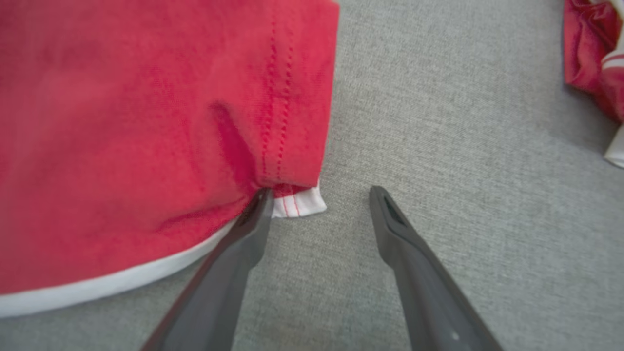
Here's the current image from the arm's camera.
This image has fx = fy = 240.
**Question:** Could you estimate how much farther the spot at 472,25 is from the camera than the spot at 465,243, in centimetres?
**Answer:** 4.1

**Question:** What distance separates the spot at 452,54 from the camera, in centimetres?
**Answer:** 13.2

**Question:** Measure the straight-line distance from the spot at 472,25 to the spot at 452,54. I need it in centimetres.
**Answer:** 3.2

**Question:** Which sits closer to the camera, the spot at 456,14 or the spot at 277,280, in this frame?
**Answer:** spot at 277,280

**Question:** quick q: the spot at 313,292 under 20 cm from the cam? Return a boolean.
**Answer:** true

**Question:** Tell me the distance from the camera to the spot at 256,282. I need it in centimetres.
**Answer:** 9.4

